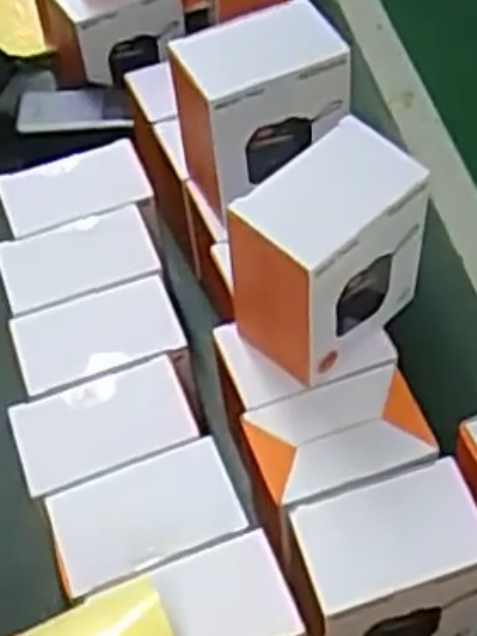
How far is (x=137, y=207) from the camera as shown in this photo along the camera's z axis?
735 millimetres

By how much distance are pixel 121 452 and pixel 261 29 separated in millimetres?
275

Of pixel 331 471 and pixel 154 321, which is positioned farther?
pixel 154 321

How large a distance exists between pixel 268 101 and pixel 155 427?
0.682 feet

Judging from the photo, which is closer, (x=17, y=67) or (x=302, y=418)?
(x=302, y=418)

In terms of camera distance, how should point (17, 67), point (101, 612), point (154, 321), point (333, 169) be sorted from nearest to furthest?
point (101, 612)
point (333, 169)
point (154, 321)
point (17, 67)

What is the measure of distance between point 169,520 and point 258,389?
0.10m

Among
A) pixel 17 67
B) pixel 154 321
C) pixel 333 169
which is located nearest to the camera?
pixel 333 169

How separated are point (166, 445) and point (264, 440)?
0.06 metres

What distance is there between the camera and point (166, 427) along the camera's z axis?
61.9 centimetres

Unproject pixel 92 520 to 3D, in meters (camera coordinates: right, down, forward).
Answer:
(-0.080, 0.111, 0.595)

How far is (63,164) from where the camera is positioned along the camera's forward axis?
30.23 inches

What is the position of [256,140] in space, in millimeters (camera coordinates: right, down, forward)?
(11, -113, 662)

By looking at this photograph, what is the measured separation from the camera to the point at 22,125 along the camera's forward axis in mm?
893

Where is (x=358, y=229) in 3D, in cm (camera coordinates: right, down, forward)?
(6.4, -4.8, 55.6)

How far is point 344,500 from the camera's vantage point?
580 mm

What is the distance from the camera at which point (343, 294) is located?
574mm

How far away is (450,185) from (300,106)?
31.9 cm

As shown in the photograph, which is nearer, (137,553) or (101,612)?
(101,612)

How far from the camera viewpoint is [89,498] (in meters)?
0.60

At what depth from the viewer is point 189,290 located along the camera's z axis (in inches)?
32.83

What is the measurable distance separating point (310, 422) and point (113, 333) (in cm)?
14.0

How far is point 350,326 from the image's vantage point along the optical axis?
2.006ft
